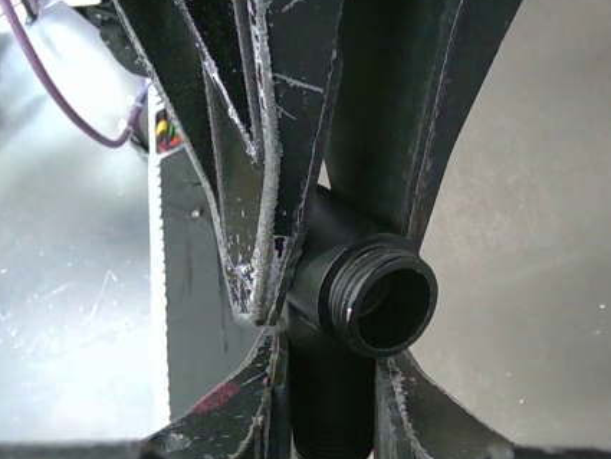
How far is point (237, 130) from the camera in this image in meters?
0.105

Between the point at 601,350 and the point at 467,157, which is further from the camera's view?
the point at 467,157

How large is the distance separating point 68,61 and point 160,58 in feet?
2.067

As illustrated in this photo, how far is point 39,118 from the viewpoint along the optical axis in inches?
26.00

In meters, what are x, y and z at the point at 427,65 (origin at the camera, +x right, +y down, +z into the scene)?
(0.021, -0.029, 0.098)

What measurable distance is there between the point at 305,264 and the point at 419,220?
2.5 centimetres

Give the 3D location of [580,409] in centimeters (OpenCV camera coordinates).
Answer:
(15.4, 10.1, 29.8)

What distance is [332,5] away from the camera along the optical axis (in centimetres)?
8.3

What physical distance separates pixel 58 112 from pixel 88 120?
2.09 inches

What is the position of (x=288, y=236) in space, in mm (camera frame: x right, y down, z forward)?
(-3, 1, 103)

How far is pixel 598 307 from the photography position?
31.3cm

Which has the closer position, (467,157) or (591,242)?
(591,242)

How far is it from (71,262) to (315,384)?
1.627 ft

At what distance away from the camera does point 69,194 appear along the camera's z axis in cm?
58.4

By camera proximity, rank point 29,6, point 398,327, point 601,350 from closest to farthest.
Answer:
point 398,327
point 601,350
point 29,6

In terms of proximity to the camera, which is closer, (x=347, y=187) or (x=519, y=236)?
(x=347, y=187)

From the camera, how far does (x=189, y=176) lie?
51.1 cm

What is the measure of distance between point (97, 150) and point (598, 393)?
0.506m

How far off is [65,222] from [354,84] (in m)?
0.517

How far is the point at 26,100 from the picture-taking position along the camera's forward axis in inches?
27.03

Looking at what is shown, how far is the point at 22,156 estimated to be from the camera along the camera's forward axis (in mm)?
648

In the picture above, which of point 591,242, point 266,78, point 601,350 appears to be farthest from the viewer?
point 591,242

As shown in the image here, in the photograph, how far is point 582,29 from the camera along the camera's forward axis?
384mm
